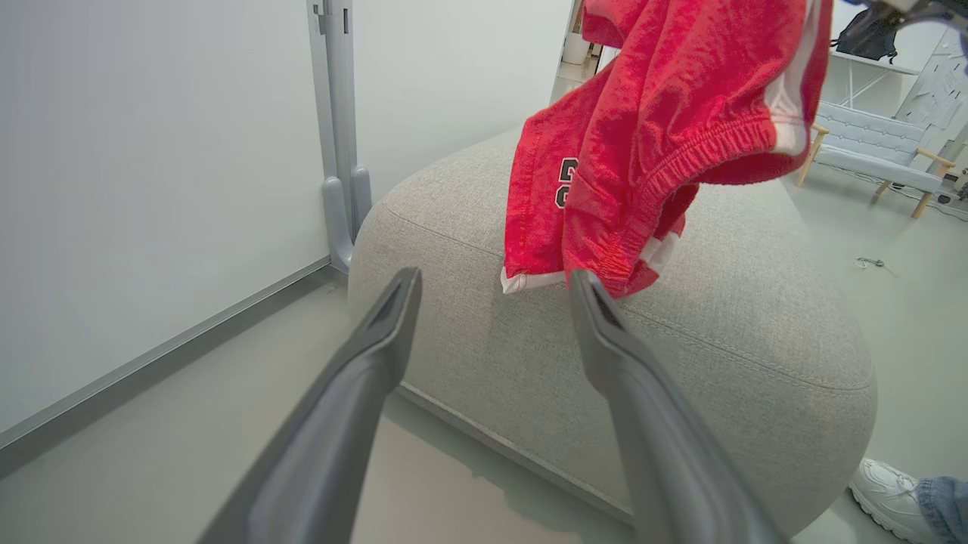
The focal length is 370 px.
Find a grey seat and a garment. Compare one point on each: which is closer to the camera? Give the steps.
Grey seat: pixel (744, 322), depth ≈ 30.8 cm
Garment: pixel (690, 115), depth ≈ 17.8 cm
Comparison: 17.8 < 30.8
Closer to the camera: garment
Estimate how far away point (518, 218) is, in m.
0.278
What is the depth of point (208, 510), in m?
0.404
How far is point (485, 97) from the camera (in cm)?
103.4
